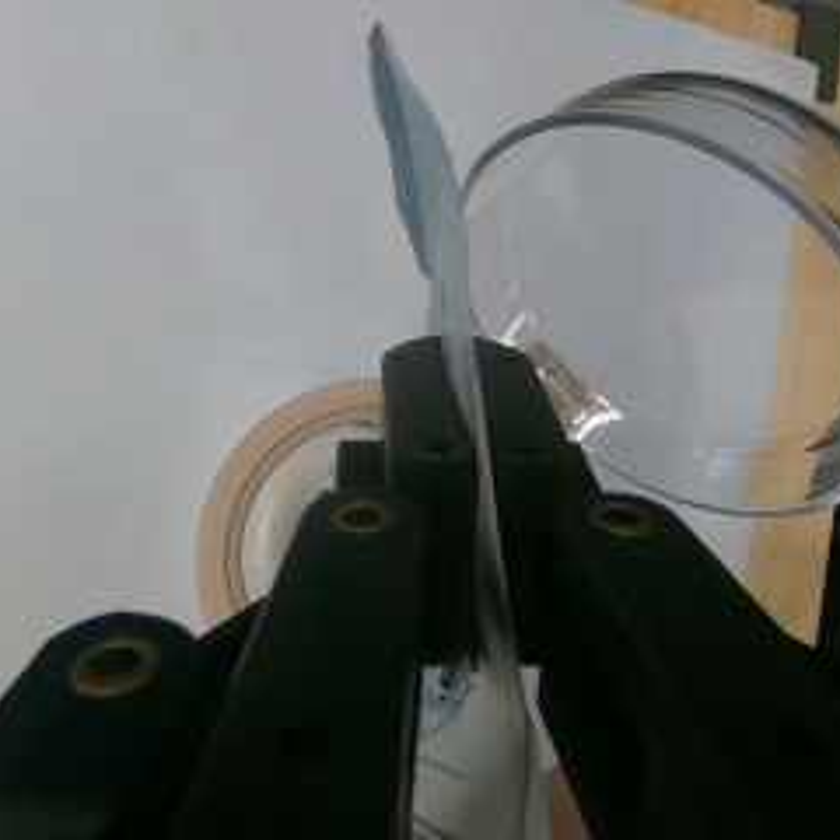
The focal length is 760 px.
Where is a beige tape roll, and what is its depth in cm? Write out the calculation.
Location: (299, 432)
Edge pixels: (200, 591), (342, 383)
Size in the image = √((342 − 200)² + (591 − 383)²) = 252 px
True size ≈ 5.5 cm
Depth = focal length × true size ÷ size in the image = 760 × 5.5 ÷ 252 = 16.6 cm
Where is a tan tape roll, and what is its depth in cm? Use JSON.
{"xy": [344, 404], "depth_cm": 17.0}
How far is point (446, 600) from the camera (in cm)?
8.7
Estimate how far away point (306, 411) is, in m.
0.169
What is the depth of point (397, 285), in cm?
27.4
